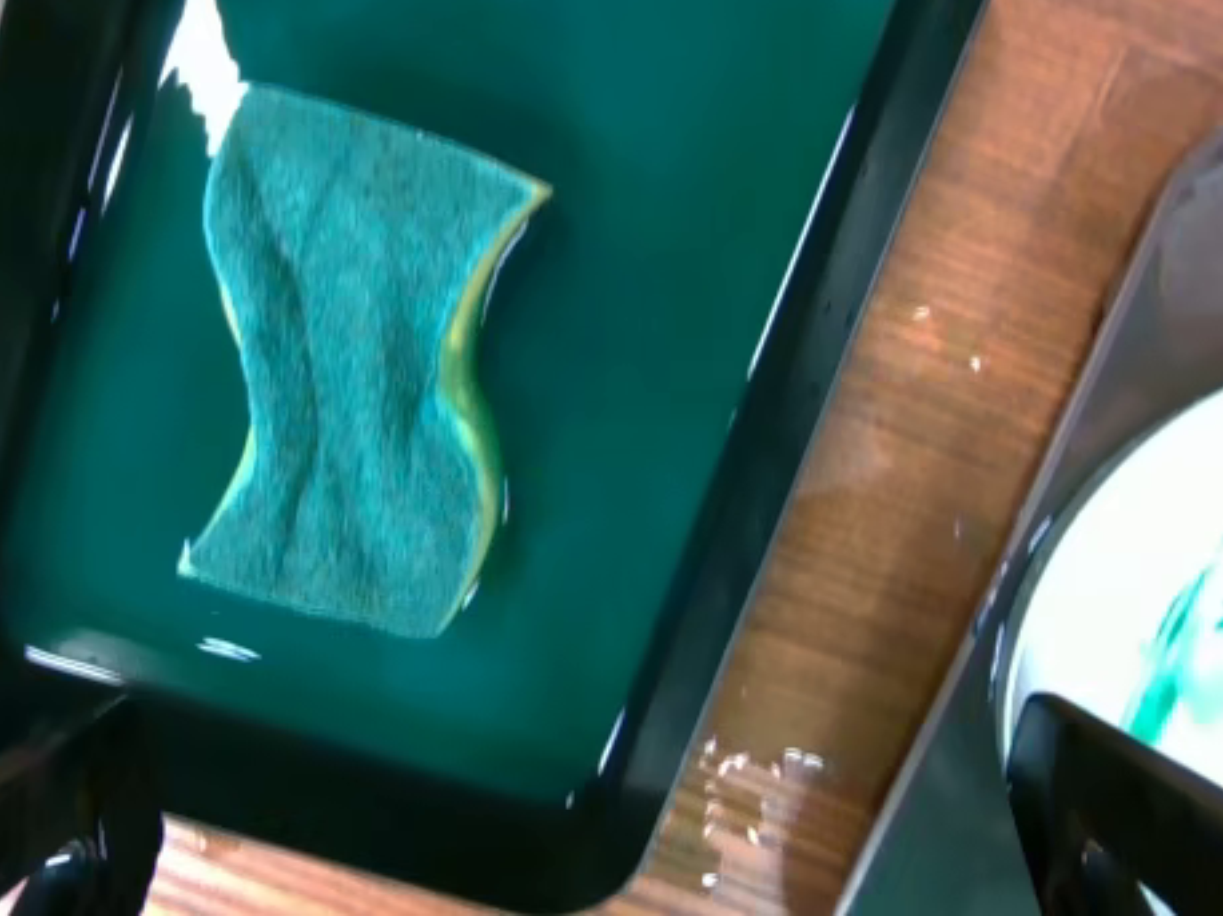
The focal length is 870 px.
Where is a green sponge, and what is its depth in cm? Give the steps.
Position in the image: (367, 220)
Opposite edges: (316, 612), (386, 120)
Apparent span = √((386 - 316)² + (612 - 120)²) = 497 px
Actual span ≈ 11.0 cm
Depth = focal length × actual span / apparent span = 870 × 11.0 / 497 = 19.3 cm
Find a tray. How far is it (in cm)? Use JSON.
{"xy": [511, 831], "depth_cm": 23.3}
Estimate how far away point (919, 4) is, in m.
0.206
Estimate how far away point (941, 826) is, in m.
0.254
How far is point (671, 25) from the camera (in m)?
0.214
